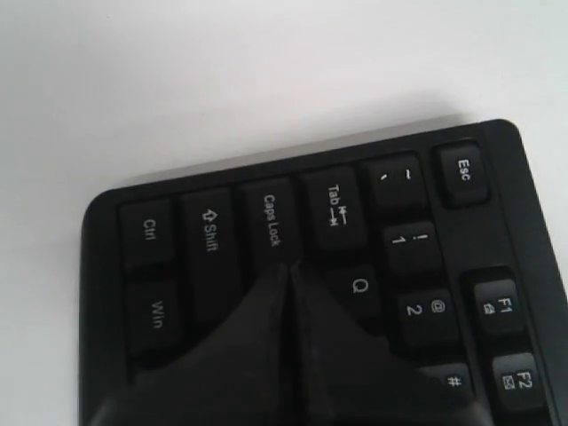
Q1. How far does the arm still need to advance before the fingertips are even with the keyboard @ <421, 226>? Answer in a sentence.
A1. Measured along the approach axis, the fingertips are short of the keyboard @ <421, 226> by 1.4 cm.

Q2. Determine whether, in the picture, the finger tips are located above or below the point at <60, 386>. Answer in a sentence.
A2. In the picture, the finger tips are above the point at <60, 386>.

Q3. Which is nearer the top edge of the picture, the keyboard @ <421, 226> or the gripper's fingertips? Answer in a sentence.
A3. The keyboard @ <421, 226> is nearer the top of the picture than the gripper's fingertips.

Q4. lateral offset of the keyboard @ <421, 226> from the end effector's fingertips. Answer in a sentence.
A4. Seen from the wrist camera, the keyboard @ <421, 226> is offset from the fingertips by 3.8 cm to the right.

